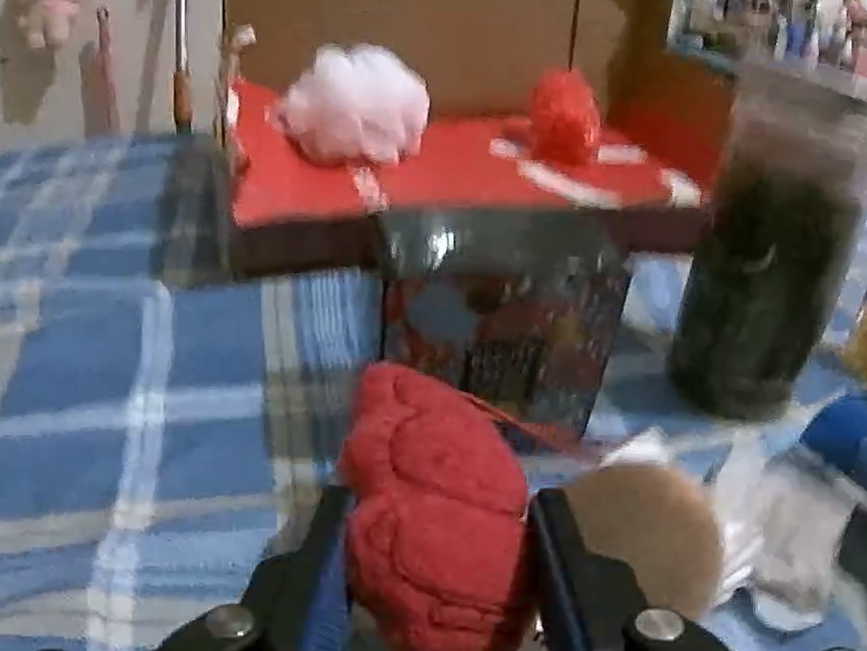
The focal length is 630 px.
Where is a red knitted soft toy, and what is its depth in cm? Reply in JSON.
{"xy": [438, 544], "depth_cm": 10.3}
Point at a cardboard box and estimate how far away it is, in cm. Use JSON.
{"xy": [478, 26], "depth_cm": 45.4}
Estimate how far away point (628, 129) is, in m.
0.517
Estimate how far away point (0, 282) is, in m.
0.246
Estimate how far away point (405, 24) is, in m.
0.437
